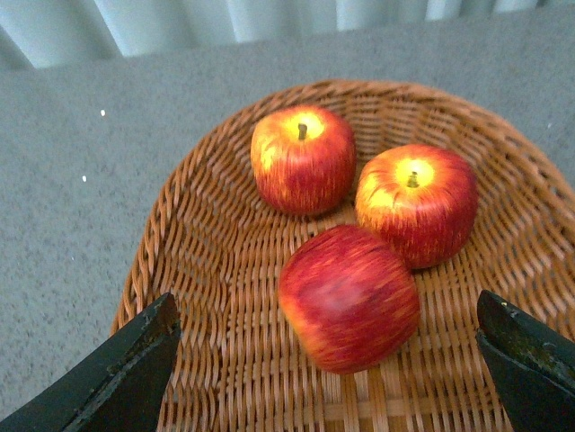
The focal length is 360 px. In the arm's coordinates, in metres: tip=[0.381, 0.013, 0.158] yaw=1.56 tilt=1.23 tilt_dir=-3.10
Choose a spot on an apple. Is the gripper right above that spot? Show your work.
Apple: pixel (348, 296)
Where the gripper would land: (334, 405)
Offset right in the image ≈ 0.011 m
Offset up in the image ≈ 0.026 m
Image right, in the arm's axes = (cos(yaw), sin(yaw)) = (cos(1.56), sin(1.56)) = (0.011, 1.000)
Image up, in the arm's axes = (-sin(yaw), cos(yaw)) = (-1.000, 0.011)
Move = offset right × image right + offset up × image up = 0.011 × (0.011, 1.000) + 0.026 × (-1.000, 0.011) = (-0.026, 0.011) m
New position = tip + move = (0.381, 0.013) + (-0.026, 0.011) = (0.355, 0.024) m
Length of the move = √((-0.026)² + 0.011²) = 0.028 m
Lined up (within 0.02 m)? 0.028 ≥ 0.02, so no
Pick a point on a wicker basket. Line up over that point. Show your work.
Wicker basket: pixel (214, 247)
Where the gripper would land: (334, 405)
Offset right in the image ≈ -0.075 m
Offset up in the image ≈ 0.096 m
Image right, in the arm's axes = (cos(yaw), sin(yaw)) = (cos(1.56), sin(1.56)) = (0.011, 1.000)
Image up, in the arm's axes = (-sin(yaw), cos(yaw)) = (-1.000, 0.011)
Move = offset right × image right + offset up × image up = -0.075 × (0.011, 1.000) + 0.096 × (-1.000, 0.011) = (-0.097, -0.074) m
New position = tip + move = (0.381, 0.013) + (-0.097, -0.074) = (0.284, -0.061) m
Length of the move = √((-0.097)² + (-0.074)²) = 0.122 m
Lined up already (within 0.02 m)? 0.122 ≥ 0.02, so no
